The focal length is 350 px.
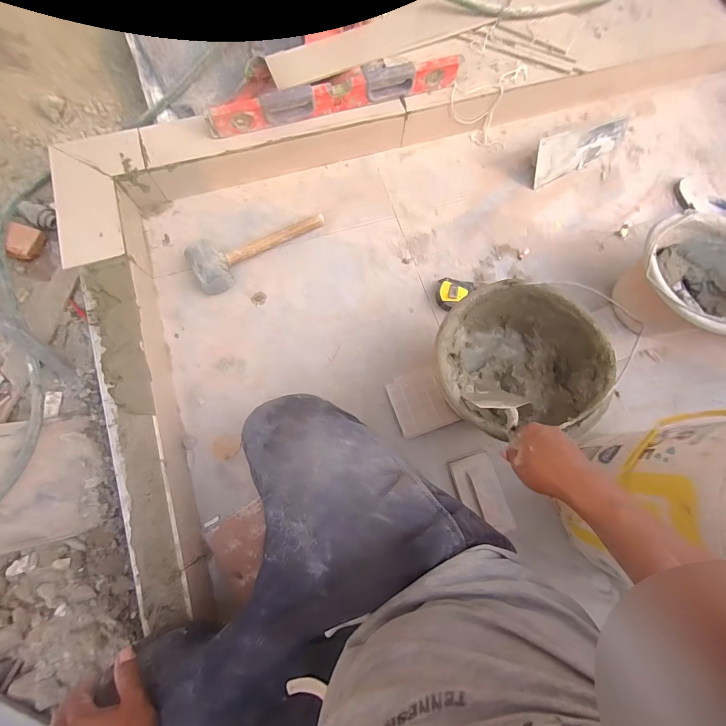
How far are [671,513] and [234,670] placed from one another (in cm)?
54.3

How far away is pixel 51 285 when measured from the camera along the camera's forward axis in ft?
2.729

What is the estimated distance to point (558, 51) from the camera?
82.9cm

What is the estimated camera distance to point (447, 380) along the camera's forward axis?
544 mm

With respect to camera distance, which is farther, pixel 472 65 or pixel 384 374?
pixel 472 65

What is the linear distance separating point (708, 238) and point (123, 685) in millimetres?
1148

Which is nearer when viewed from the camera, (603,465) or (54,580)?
(603,465)

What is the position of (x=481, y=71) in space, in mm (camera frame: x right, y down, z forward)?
(281, -692, 831)

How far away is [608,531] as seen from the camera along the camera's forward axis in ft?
1.106

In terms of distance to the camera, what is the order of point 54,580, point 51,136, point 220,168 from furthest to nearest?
1. point 51,136
2. point 220,168
3. point 54,580

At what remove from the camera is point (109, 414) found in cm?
73.9

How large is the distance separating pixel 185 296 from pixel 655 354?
103.6 cm

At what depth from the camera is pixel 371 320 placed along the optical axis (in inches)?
30.72

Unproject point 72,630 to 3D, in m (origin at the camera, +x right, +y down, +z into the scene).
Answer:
(-0.532, 0.490, 0.641)

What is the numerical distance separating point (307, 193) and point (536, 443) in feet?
2.474

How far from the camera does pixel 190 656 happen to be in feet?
1.378

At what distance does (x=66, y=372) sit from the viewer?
2.588 feet

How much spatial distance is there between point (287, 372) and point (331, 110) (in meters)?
0.594

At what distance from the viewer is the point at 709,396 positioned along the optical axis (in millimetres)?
752

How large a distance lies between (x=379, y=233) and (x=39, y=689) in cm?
109.2

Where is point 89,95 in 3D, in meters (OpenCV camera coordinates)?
(-0.727, -0.710, 0.929)

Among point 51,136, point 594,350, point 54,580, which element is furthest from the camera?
point 51,136

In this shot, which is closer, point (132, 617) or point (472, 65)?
point (132, 617)
